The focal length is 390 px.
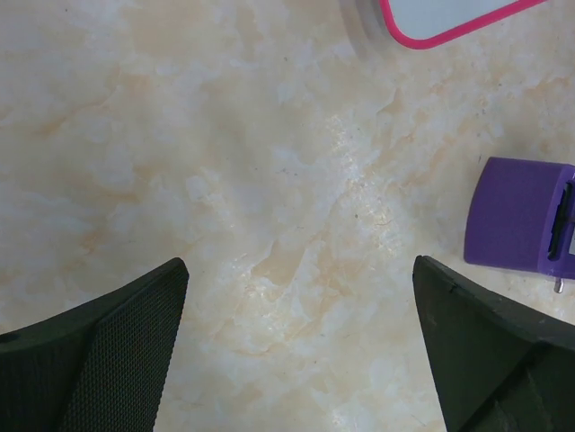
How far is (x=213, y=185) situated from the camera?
26.5 centimetres

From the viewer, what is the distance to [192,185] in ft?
0.860

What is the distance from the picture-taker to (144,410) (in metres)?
0.110

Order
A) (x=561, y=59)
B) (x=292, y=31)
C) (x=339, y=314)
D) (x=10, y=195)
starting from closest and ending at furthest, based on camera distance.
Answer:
(x=10, y=195) < (x=292, y=31) < (x=339, y=314) < (x=561, y=59)

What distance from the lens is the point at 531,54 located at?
0.326m

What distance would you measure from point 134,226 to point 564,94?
37.8cm

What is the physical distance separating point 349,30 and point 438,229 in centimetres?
17.0

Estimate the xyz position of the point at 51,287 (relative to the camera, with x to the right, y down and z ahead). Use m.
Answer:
(-0.147, 0.045, 0.245)

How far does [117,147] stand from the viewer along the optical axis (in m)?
0.248

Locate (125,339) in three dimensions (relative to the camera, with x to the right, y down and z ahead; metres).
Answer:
(-0.040, 0.031, 0.098)

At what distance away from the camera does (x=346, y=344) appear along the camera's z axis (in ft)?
0.990

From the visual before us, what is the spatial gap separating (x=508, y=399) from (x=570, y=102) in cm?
36.6

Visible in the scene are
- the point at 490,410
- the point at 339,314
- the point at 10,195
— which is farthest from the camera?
the point at 339,314

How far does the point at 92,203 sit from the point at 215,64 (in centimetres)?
12.0

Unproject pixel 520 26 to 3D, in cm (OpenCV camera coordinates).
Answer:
(19.8, -16.1, 32.0)

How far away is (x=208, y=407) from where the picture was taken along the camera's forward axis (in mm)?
277

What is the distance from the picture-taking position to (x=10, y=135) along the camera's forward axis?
0.233 metres

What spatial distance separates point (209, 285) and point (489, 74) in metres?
0.281

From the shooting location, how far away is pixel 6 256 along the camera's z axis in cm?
23.7

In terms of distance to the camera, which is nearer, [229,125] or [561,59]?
[229,125]

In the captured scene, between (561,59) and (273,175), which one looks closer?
(273,175)

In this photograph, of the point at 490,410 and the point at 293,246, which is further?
the point at 293,246

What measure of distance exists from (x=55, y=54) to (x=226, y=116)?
107 millimetres
